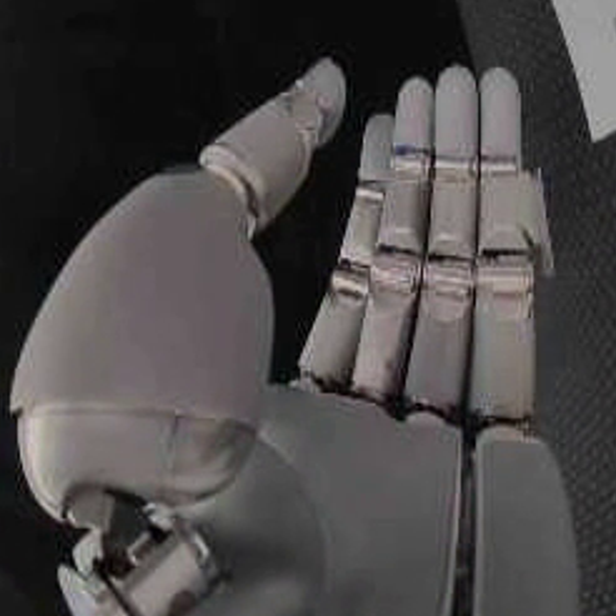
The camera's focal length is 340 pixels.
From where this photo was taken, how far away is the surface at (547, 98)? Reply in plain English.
The surface at (547, 98) sits 22.0 centimeters from the camera.
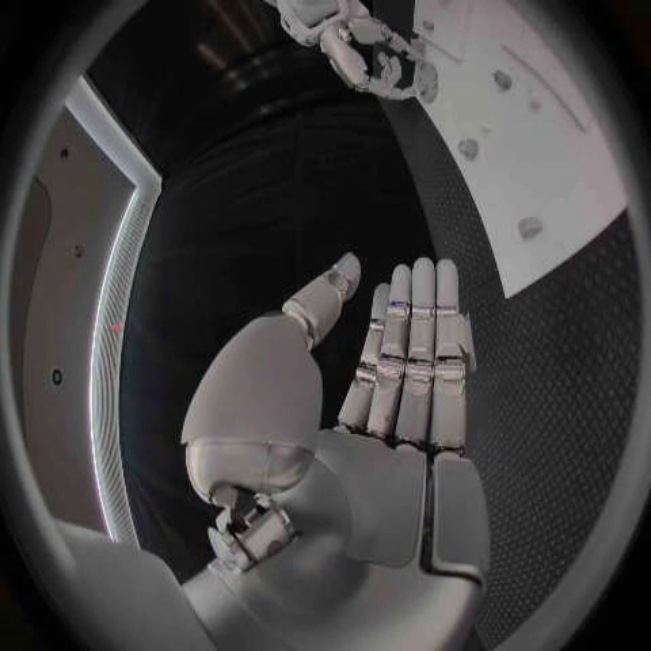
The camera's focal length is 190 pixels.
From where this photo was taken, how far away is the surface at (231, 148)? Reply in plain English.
The surface at (231, 148) sits 102.8 centimeters from the camera.
